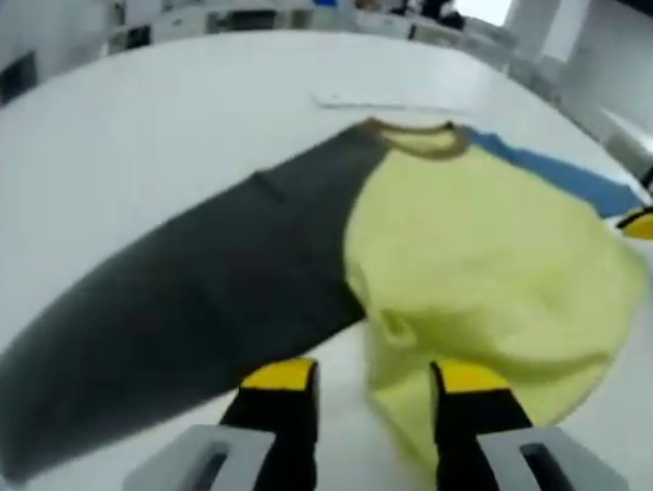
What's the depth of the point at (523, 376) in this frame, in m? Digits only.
0.128

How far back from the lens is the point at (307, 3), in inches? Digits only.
65.8

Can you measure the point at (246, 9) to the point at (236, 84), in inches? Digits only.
74.6

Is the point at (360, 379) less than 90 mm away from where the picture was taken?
nope

